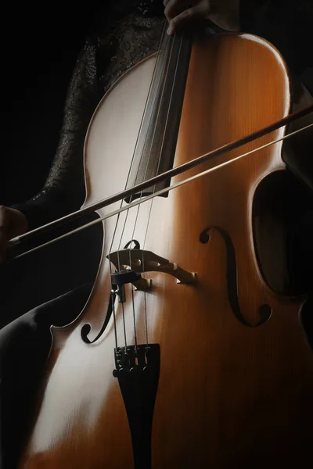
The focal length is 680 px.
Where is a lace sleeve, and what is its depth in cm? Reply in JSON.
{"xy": [69, 147], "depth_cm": 143.0}
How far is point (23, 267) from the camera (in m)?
1.485
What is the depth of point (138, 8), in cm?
149.0
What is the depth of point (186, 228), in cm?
96.5
